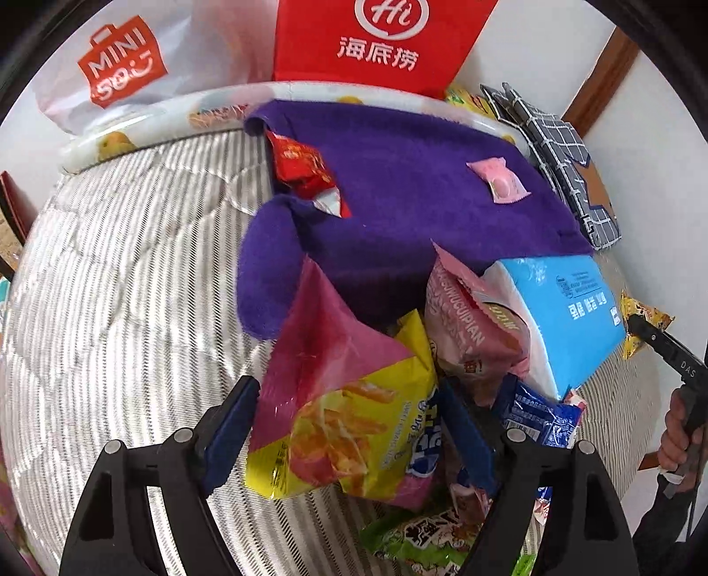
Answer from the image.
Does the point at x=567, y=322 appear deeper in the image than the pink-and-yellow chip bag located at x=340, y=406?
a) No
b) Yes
b)

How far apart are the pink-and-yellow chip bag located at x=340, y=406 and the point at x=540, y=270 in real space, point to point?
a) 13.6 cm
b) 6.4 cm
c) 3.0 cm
a)

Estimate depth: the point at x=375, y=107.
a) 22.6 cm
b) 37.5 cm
a)

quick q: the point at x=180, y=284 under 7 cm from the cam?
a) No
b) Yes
a)

